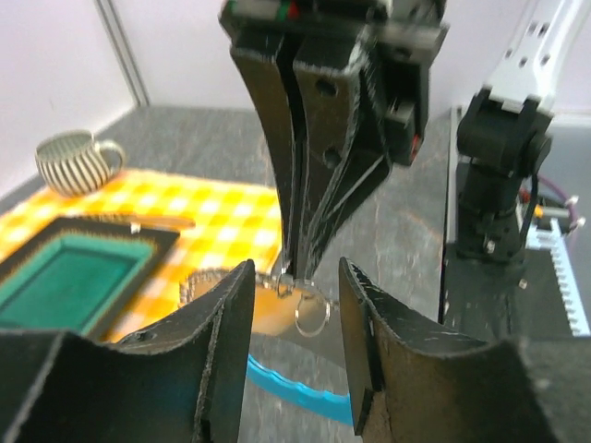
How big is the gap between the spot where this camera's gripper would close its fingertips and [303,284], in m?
0.046

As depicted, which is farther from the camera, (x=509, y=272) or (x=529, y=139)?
(x=509, y=272)

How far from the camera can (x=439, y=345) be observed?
0.228ft

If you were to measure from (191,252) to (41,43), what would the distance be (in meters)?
0.544

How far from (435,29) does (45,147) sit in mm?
637

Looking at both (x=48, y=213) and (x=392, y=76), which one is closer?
(x=392, y=76)

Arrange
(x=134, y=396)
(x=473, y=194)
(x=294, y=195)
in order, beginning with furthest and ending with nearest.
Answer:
(x=473, y=194), (x=294, y=195), (x=134, y=396)

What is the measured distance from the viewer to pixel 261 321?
7.79 inches

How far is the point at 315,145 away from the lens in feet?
0.476

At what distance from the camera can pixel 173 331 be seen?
0.077m

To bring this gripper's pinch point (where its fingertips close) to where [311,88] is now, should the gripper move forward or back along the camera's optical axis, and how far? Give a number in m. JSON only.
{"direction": "back", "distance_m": 0.026}

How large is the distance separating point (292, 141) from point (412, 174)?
1.430ft

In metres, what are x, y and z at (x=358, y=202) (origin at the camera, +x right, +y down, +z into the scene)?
(0.032, -0.011, 0.201)

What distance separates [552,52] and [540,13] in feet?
0.125

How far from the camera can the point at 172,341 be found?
71 millimetres

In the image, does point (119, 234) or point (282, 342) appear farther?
point (119, 234)

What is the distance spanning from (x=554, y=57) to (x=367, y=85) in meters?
0.325

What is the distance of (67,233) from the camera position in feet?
1.593

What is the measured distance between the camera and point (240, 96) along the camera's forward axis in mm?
813

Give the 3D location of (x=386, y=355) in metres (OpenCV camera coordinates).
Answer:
(0.016, 0.025, 0.069)

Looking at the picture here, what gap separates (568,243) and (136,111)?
0.856m

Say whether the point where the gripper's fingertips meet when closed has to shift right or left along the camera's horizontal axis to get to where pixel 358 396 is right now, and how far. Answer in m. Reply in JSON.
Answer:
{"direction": "right", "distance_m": 0.017}

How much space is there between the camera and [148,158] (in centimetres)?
66.0

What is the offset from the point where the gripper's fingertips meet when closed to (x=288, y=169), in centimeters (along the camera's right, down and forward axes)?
(-0.4, -4.2, 1.2)

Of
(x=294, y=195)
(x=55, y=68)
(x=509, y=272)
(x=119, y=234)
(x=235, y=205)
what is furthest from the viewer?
(x=55, y=68)

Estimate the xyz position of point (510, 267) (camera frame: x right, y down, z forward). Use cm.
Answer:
(23.0, 4.9, 39.5)

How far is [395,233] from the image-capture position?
0.457 meters
